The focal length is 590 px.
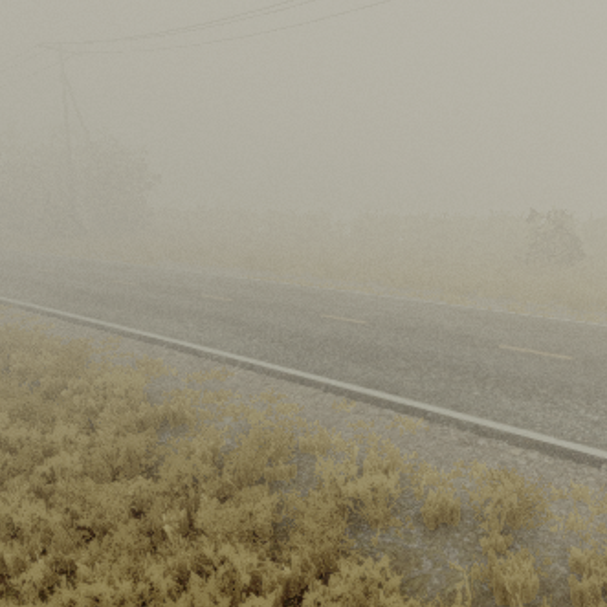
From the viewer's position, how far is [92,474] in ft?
25.6

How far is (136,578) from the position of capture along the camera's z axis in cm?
541

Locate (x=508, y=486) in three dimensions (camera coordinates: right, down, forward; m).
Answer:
(2.16, 1.94, 5.95)

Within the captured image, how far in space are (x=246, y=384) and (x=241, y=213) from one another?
110 ft

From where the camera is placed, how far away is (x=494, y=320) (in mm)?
14890

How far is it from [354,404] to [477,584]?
15.1 feet

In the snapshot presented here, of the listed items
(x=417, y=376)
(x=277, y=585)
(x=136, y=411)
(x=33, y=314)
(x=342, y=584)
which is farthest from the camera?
(x=33, y=314)

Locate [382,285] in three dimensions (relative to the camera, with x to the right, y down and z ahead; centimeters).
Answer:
(286, -56, 2141)

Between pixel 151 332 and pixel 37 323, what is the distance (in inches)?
171

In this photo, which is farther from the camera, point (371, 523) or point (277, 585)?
point (371, 523)

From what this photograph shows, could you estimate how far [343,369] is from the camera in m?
11.5

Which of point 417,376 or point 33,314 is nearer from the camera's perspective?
point 417,376

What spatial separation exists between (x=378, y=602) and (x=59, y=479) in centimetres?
459

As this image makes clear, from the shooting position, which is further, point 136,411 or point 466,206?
point 466,206

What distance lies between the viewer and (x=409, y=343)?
12839 mm

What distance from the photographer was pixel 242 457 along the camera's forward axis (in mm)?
7508

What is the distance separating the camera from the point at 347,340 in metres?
13.3

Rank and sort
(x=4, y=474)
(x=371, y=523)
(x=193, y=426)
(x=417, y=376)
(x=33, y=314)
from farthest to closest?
(x=33, y=314) > (x=417, y=376) > (x=193, y=426) > (x=4, y=474) > (x=371, y=523)

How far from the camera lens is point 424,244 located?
101 feet
